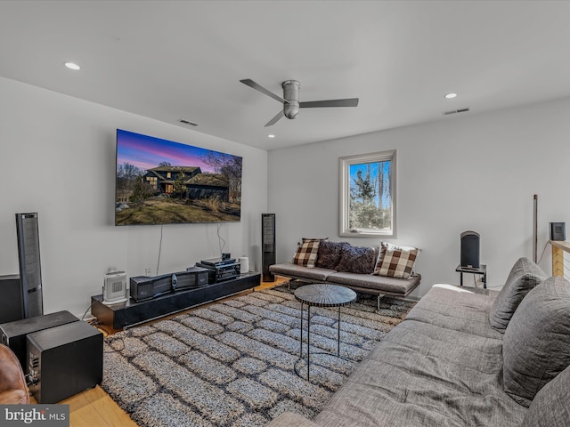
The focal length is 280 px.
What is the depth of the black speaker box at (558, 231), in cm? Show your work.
Edge pixels: (557, 222), (557, 241)
True size ≈ 20.4 cm
Size in the image = 241 − 222 = 19 px
Distance = focal length × true size ÷ size in the image = 280 × 20.4 ÷ 19 = 300.6 cm
